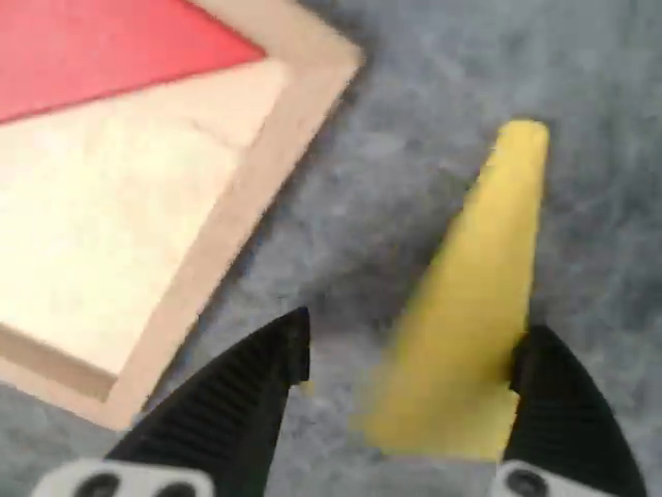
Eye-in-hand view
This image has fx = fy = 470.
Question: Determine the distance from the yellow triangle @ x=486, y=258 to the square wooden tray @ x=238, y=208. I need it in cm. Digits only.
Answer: 5.7

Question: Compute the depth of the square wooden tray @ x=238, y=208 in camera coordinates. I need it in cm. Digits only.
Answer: 10.5

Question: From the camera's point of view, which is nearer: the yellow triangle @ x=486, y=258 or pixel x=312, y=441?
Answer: yellow triangle @ x=486, y=258

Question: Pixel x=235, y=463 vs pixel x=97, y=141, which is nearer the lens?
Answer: pixel x=235, y=463

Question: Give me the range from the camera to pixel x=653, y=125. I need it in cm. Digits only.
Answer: 9.6

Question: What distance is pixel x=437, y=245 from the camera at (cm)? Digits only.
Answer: 11.3

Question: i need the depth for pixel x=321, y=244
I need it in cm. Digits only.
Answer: 11.6

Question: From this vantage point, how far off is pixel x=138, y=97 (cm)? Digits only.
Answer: 10.2

